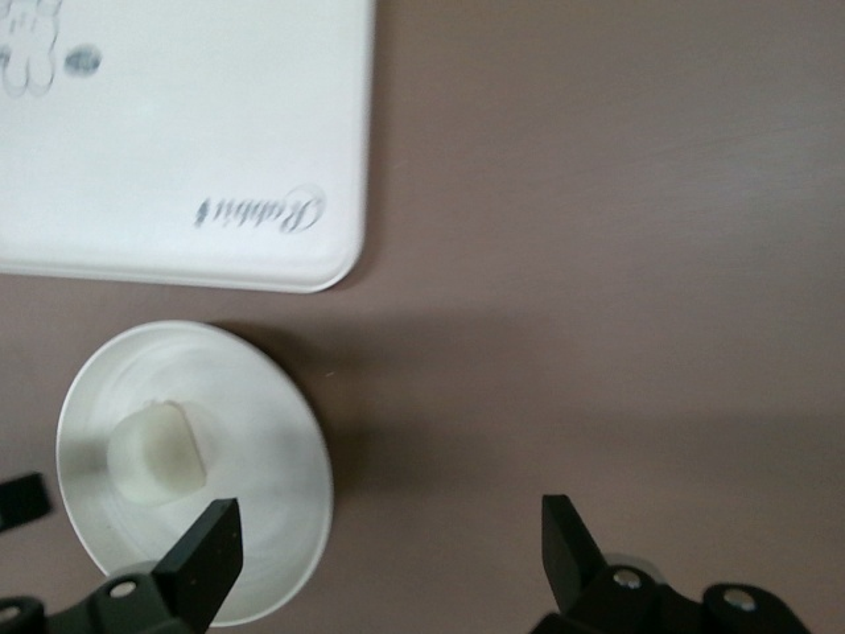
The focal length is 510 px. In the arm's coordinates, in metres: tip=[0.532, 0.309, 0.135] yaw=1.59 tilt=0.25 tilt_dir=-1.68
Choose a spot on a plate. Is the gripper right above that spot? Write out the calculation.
Plate: at (266, 437)
Where the gripper would land: (462, 403)
Offset right in the picture ≈ -0.119 m
Offset up in the picture ≈ -0.025 m
Picture right, in the arm's axes = (cos(yaw), sin(yaw)) = (cos(1.59), sin(1.59)) = (-0.019, 1.000)
Picture up, in the arm's axes = (-sin(yaw), cos(yaw)) = (-1.000, -0.019)
Move = offset right × picture right + offset up × picture up = -0.119 × (-0.019, 1.000) + (-0.025) × (-1.000, -0.019) = (0.027, -0.119) m
Goal = tip + move = (0.532, 0.309) + (0.027, -0.119) = (0.559, 0.190) m
Length of the move = √(0.027² + (-0.119)²) = 0.122 m
Lined up (within 0.02 m)? 0.122 ≥ 0.02, so no
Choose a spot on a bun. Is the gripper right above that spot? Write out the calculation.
Bun: at (156, 453)
Where the gripper would land: (462, 403)
Offset right in the picture ≈ -0.188 m
Offset up in the picture ≈ -0.034 m
Picture right, in the arm's axes = (cos(yaw), sin(yaw)) = (cos(1.59), sin(1.59)) = (-0.019, 1.000)
Picture up, in the arm's axes = (-sin(yaw), cos(yaw)) = (-1.000, -0.019)
Move = offset right × picture right + offset up × picture up = -0.188 × (-0.019, 1.000) + (-0.034) × (-1.000, -0.019) = (0.038, -0.187) m
Goal = tip + move = (0.532, 0.309) + (0.038, -0.187) = (0.570, 0.122) m
Length of the move = √(0.038² + (-0.187)²) = 0.191 m
Lined up (within 0.02 m)? 0.191 ≥ 0.02, so no
